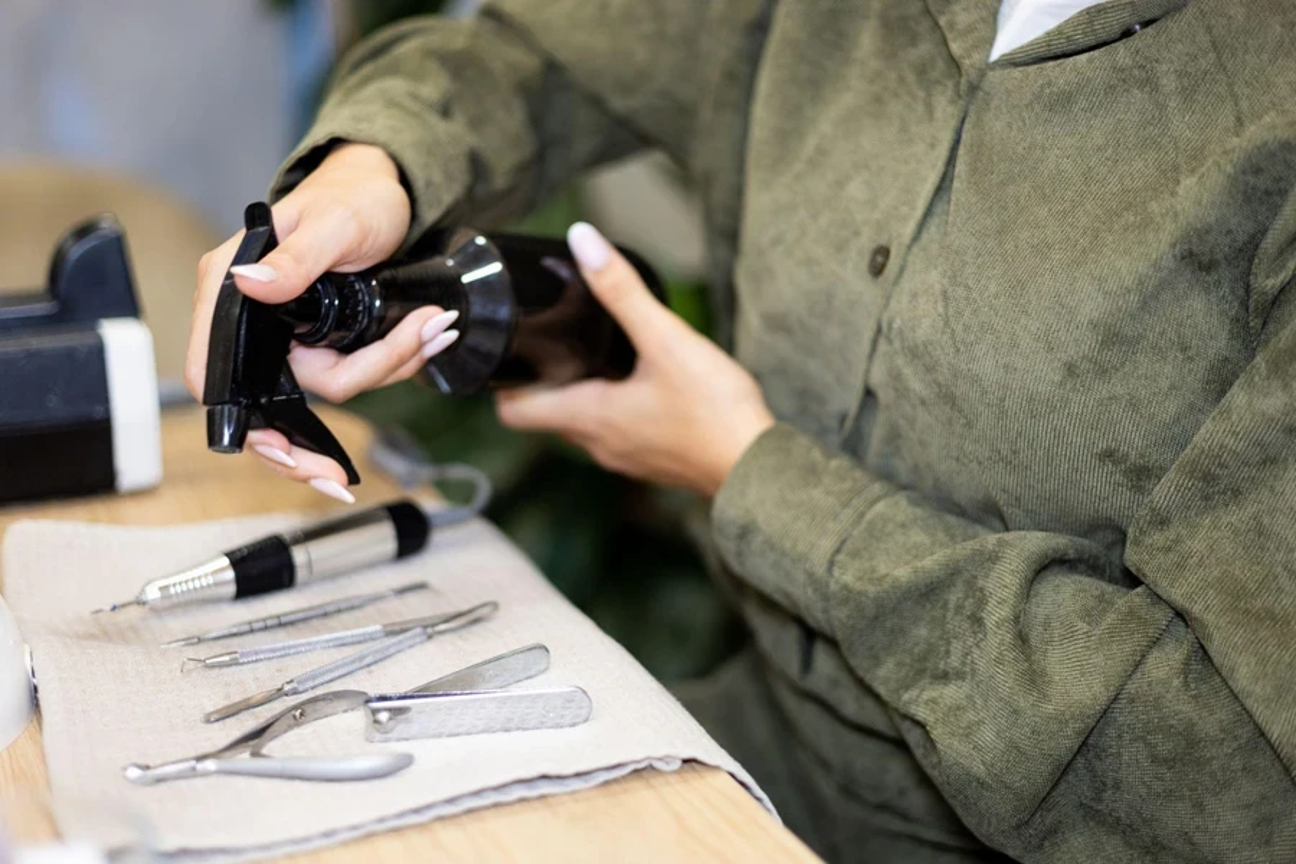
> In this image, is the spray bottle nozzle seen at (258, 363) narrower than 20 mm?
Nope
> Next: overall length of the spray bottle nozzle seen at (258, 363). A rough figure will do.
111 mm
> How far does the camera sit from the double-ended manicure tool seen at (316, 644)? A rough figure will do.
697 mm
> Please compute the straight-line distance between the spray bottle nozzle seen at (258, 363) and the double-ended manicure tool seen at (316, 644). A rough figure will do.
112 mm
